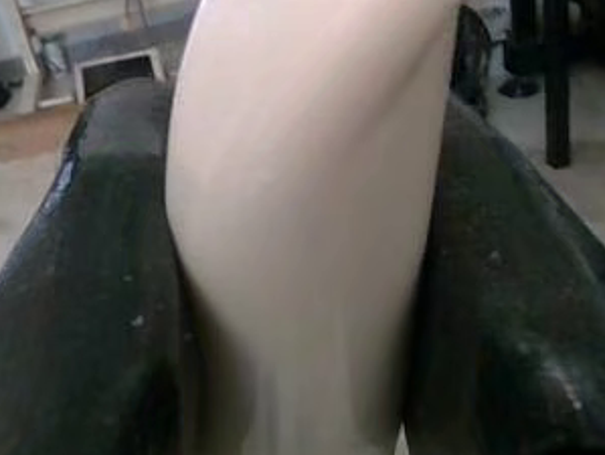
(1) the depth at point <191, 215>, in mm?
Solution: 61
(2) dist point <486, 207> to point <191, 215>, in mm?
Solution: 25
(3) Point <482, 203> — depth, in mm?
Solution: 71
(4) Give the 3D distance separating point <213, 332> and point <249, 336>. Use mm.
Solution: 3
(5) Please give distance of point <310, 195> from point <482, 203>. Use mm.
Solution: 20
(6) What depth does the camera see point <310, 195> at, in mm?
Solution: 58
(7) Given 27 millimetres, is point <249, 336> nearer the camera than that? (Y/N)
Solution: N
